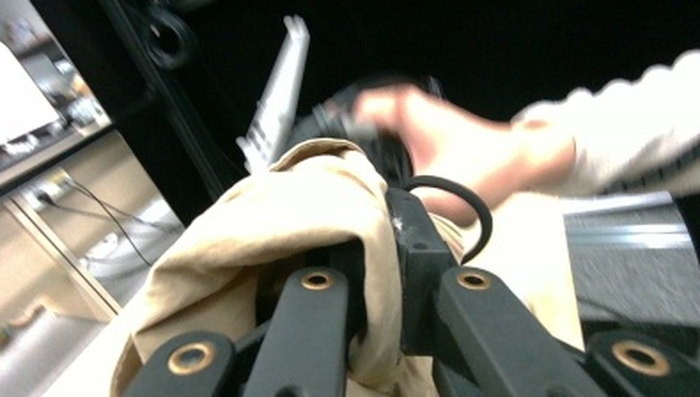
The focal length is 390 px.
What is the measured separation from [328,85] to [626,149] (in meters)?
1.14

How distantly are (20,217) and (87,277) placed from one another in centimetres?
33.7

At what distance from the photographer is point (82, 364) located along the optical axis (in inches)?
20.00

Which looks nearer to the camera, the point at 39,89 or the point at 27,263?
the point at 27,263

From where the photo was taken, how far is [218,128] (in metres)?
1.48

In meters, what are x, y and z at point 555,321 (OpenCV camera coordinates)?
(0.191, 0.115, 0.362)

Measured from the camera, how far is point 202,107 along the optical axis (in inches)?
56.53

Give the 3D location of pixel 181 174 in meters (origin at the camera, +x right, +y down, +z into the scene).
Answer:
(-0.669, -0.095, 1.507)

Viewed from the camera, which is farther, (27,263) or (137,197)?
(137,197)

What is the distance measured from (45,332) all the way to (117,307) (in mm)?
436

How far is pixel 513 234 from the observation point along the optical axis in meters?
0.47

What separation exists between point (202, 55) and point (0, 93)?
1.05m

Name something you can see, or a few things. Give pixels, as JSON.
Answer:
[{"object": "tan fabric", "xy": [291, 220]}]

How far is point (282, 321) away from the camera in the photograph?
6.2 centimetres

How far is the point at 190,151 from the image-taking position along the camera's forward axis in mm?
1464

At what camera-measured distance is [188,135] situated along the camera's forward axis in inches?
55.90

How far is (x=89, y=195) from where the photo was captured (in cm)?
156.6
